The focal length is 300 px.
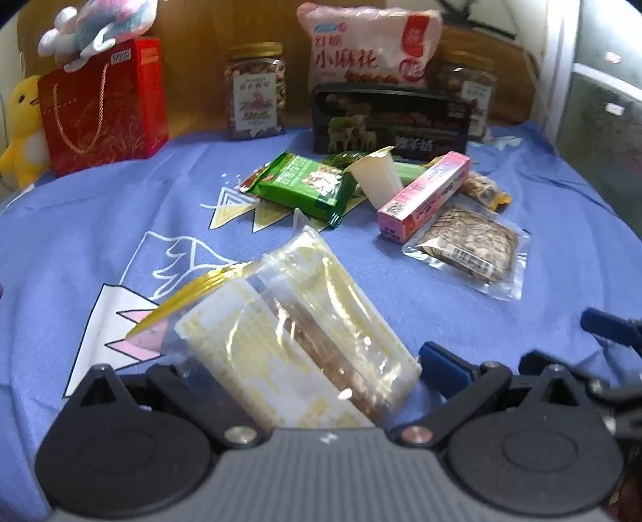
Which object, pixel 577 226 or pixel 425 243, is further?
pixel 577 226

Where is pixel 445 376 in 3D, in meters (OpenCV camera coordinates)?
(0.046, 0.040, 0.107)

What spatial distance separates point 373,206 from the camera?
0.822 ft

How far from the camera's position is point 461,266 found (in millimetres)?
194

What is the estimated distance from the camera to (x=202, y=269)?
181 mm

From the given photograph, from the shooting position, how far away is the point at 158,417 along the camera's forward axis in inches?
2.30

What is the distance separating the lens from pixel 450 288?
0.186 meters

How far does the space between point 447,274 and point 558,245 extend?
5.89 inches

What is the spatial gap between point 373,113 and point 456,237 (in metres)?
0.200

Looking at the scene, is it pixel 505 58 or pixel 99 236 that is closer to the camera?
pixel 99 236

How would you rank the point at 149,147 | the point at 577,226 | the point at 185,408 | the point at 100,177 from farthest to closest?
the point at 149,147, the point at 100,177, the point at 577,226, the point at 185,408

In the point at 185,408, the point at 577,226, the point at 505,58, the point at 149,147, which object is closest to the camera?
the point at 185,408

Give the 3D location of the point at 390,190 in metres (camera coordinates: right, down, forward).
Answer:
(0.050, -0.068, 0.232)

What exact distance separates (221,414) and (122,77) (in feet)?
1.477

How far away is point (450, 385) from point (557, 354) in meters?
0.109

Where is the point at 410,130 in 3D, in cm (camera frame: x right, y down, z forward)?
(10.1, -17.8, 32.8)

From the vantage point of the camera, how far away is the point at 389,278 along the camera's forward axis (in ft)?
0.624

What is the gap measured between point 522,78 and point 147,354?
792 millimetres

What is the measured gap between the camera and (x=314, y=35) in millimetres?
358

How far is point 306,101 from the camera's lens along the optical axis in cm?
45.4

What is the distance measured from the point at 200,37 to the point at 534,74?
706 millimetres

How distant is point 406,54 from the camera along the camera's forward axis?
370 mm
